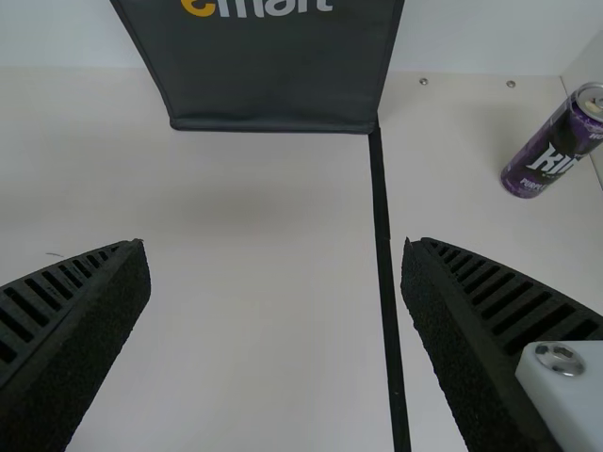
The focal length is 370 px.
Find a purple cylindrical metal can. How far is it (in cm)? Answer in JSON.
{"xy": [572, 132], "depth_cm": 38.9}
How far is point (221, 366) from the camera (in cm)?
40.3
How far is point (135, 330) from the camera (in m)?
0.417
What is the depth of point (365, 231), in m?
0.475
